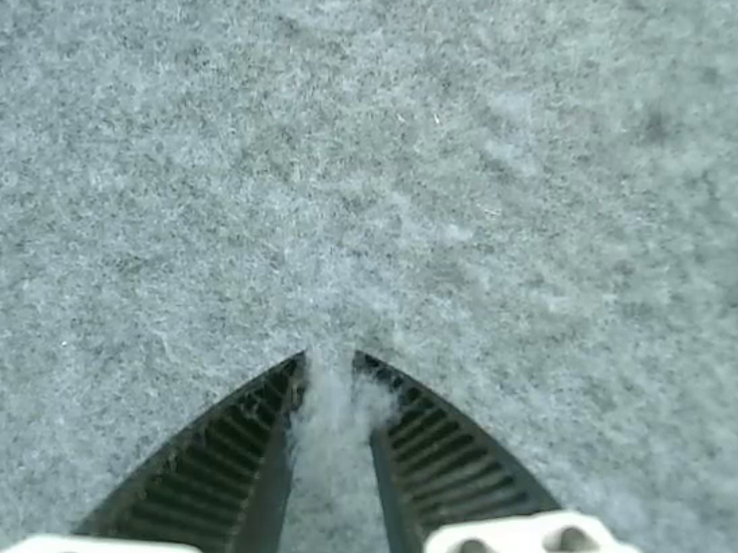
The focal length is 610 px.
The distance between the lens and pixel [563, 488] is 5.2 inches.
In camera coordinates, pixel [207, 329] has a depth of 5.9 inches.
Pixel [413, 154] appears at a camera distance of 5.9 inches.
As the crow flies, pixel [491, 177] to pixel [207, 329] is 3.1 inches.
From the look of it, pixel [530, 492] is 3.5 inches from the camera.
In camera coordinates, pixel [315, 120] has a depth of 6.0 inches.
The segment joining pixel [530, 492] and pixel [563, 488] has a length of 1.9 inches.
From where the picture was taken, pixel [737, 393] is about 5.2 inches away.
